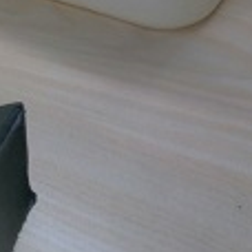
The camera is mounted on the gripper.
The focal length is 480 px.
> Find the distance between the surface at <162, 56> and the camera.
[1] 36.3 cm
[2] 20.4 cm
2
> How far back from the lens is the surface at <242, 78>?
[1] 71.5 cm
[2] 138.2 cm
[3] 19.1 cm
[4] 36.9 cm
3
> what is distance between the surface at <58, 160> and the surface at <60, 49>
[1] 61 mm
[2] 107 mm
1
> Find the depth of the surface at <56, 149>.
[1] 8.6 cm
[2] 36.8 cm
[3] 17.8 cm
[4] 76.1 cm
3
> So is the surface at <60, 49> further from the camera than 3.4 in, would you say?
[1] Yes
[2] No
1
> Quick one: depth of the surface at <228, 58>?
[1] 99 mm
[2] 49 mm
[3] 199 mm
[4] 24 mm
3
